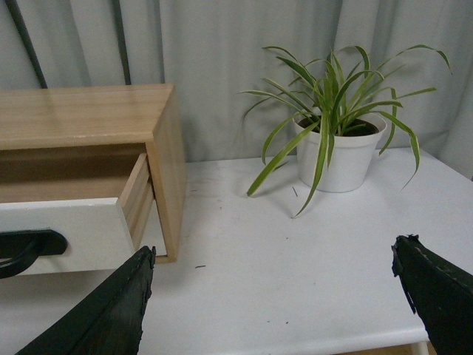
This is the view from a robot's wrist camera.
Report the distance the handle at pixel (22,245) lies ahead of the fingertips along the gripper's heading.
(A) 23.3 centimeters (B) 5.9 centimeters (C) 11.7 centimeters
C
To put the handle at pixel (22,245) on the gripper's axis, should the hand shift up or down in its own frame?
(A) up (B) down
B
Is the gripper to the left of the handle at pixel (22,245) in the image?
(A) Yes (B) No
B
